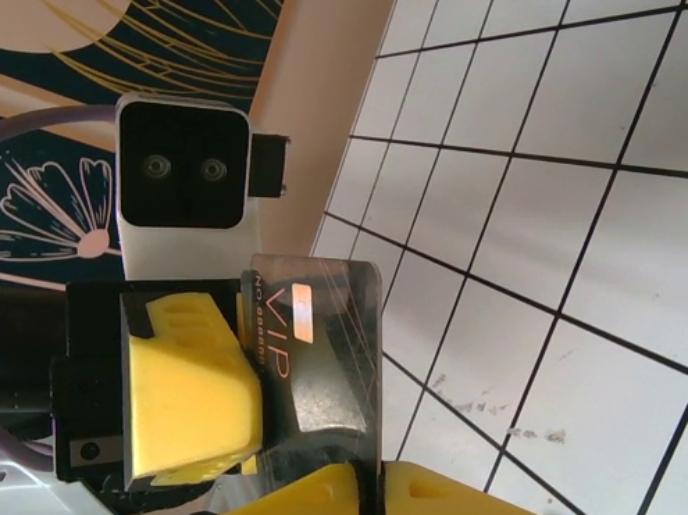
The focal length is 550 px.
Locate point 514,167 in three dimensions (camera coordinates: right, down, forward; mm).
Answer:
(132, -69, 423)

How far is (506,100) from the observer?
0.45 metres

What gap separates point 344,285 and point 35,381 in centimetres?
20.1

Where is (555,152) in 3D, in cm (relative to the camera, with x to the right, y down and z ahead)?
(15.1, -7.5, 39.1)

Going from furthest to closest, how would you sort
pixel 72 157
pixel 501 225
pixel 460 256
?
pixel 72 157
pixel 460 256
pixel 501 225

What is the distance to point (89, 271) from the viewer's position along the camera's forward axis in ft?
2.23

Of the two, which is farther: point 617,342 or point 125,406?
point 617,342

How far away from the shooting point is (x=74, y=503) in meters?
0.29

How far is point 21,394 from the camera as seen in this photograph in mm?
234

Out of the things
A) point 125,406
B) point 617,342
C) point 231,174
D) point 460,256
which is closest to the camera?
point 125,406

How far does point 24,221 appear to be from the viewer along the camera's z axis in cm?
64.3

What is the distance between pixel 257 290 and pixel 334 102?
0.66 m

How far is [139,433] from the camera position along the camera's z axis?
12.7cm

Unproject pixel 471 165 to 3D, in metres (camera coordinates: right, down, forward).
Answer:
(0.109, -0.078, 0.470)

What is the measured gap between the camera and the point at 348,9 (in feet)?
2.40

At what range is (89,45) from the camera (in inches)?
24.92

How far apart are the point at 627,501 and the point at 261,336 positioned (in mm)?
258

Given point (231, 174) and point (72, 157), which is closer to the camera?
point (231, 174)

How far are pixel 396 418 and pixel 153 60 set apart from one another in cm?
49.5

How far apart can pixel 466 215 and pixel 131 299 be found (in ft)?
1.14

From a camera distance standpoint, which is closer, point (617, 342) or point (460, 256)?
point (617, 342)

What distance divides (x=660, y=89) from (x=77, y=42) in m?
0.59

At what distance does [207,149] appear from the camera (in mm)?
186
